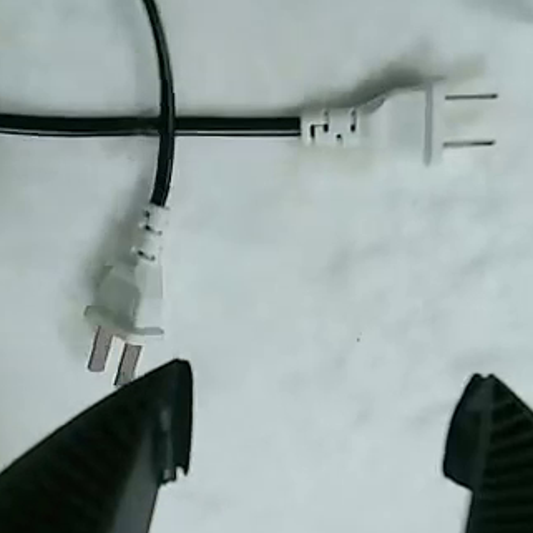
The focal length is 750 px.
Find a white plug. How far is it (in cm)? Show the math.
Pixel: (432, 118)
Opposite edges: (303, 122), (490, 122)
Apparent size = 490 − 303 = 187 px
Real size ≈ 5.5 cm
Depth = focal length × real size ÷ apparent size = 750 × 5.5 ÷ 187 = 22.1 cm
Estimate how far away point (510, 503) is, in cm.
9.6
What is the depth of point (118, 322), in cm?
22.5
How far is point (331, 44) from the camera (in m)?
0.20
